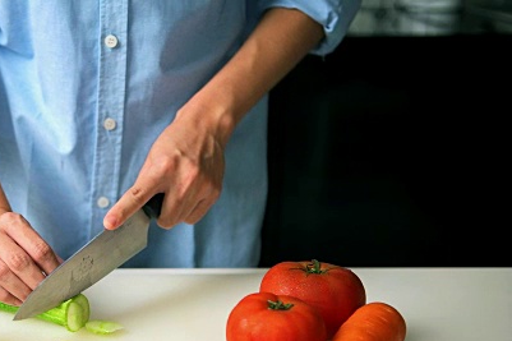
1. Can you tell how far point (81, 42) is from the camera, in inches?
about 59.9 in
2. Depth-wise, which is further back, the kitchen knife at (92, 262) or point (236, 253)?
point (236, 253)
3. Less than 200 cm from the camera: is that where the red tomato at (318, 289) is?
yes
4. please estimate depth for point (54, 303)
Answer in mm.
about 1315 mm
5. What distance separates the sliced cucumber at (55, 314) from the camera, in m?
about 1.315 m
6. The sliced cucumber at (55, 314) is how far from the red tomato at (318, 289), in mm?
about 215 mm
